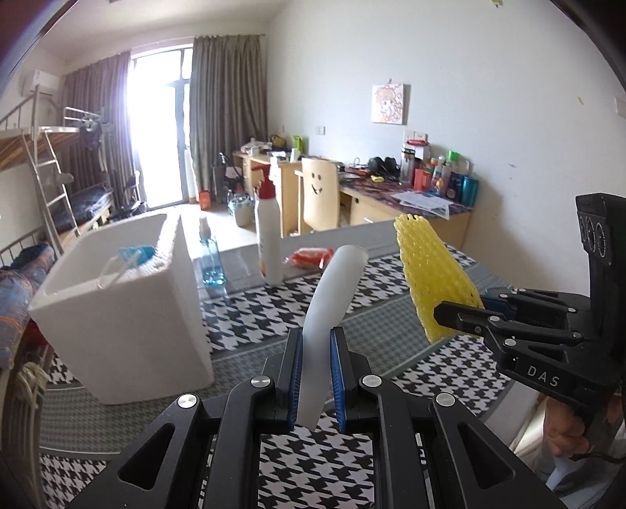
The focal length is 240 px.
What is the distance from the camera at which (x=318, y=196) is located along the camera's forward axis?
123.5cm

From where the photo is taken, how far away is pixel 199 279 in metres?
0.41

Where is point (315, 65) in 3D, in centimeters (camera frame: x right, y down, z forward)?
(1.3, -204.6, 173.4)

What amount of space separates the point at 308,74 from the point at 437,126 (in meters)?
1.67

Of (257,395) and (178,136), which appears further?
(178,136)

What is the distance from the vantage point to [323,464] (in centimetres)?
17.2

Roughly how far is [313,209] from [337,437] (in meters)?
1.26

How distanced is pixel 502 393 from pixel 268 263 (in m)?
0.40

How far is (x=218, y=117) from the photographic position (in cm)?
275.0

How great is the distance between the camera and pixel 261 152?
8.191 ft

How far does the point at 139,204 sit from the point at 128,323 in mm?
2961

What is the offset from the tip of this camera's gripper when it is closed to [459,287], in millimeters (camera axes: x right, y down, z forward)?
(107, -24, 24)

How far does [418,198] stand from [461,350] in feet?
2.79

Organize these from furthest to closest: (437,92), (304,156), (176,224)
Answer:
(304,156) > (437,92) > (176,224)

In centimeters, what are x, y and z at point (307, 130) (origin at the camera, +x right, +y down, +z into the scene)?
(-7.2, -149.1, 222.8)

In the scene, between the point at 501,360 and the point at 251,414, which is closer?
the point at 251,414

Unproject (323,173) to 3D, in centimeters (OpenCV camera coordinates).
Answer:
(4.3, -48.9, 111.7)

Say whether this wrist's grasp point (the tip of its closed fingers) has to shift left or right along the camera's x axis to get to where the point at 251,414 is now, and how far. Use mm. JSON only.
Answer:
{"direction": "left", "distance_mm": 18}

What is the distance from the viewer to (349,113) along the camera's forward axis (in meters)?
1.61

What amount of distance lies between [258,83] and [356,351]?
12.843 feet

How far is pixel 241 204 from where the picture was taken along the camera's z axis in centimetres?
237.3

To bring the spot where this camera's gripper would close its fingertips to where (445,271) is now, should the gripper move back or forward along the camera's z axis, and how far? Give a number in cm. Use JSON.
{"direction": "forward", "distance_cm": 3.1}

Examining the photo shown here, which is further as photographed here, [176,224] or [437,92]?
[437,92]

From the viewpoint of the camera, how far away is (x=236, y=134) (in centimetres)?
303.5

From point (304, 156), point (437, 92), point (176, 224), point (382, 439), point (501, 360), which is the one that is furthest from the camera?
point (304, 156)

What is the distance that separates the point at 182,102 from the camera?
8.113ft

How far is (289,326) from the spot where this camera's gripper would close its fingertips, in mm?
203
